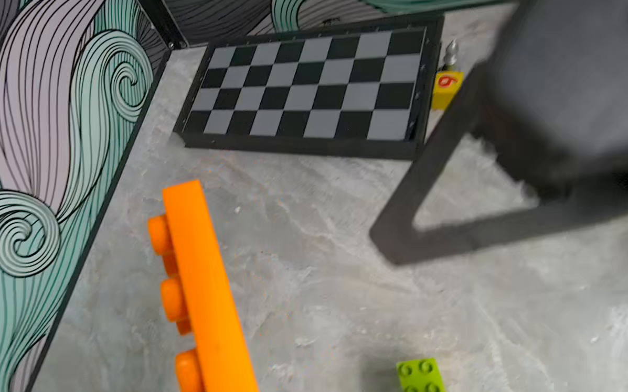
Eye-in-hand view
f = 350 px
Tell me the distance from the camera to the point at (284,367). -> 38.9 cm.
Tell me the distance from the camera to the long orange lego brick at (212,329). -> 6.9 cm.
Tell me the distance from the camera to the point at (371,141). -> 45.5 cm.
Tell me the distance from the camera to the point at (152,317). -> 44.8 cm.
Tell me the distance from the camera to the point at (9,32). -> 43.1 cm.
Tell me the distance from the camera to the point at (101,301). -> 47.6 cm.
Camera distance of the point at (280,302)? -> 42.4 cm.
